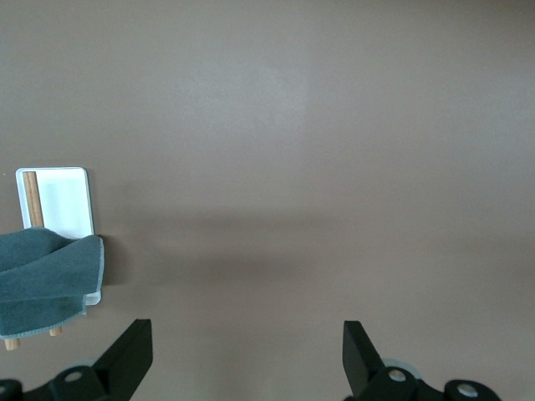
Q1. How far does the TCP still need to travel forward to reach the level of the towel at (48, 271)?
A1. About 271 mm.

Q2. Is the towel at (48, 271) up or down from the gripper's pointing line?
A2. Move the gripper down.

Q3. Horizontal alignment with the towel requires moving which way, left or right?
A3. Left, as far as I can tell.

